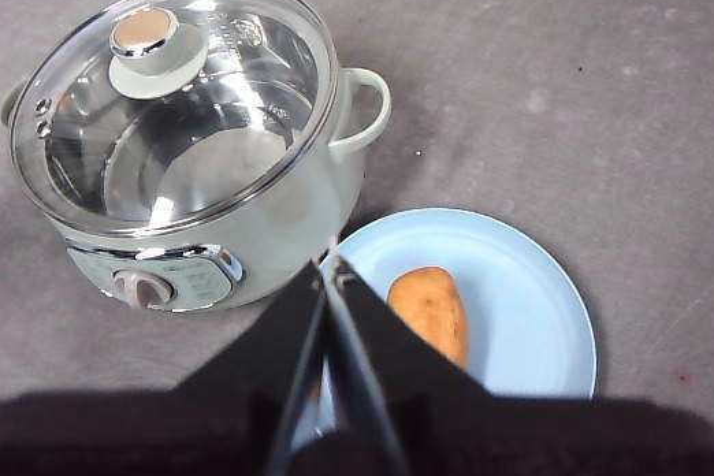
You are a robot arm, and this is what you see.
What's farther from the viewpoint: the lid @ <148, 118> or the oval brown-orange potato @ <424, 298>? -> The lid is further.
